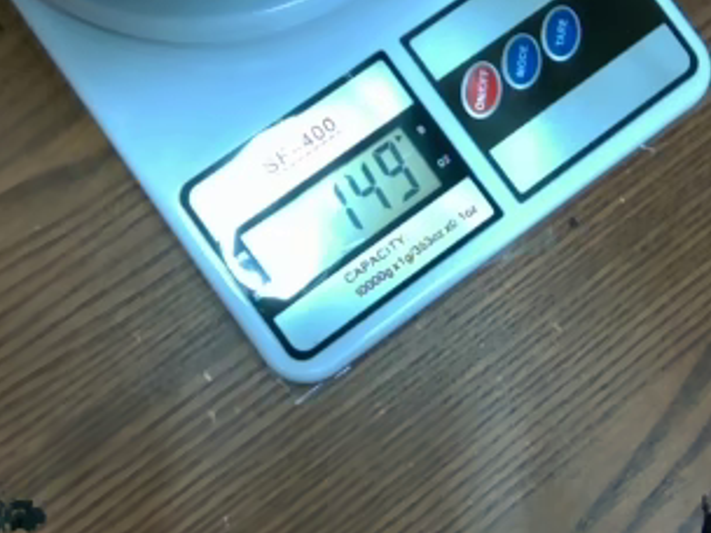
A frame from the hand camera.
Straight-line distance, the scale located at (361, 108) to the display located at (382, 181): 2.1 centimeters.
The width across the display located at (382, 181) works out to 2.1 centimeters.
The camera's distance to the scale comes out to 20.6 centimeters.
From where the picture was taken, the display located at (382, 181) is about 20.4 centimeters away.
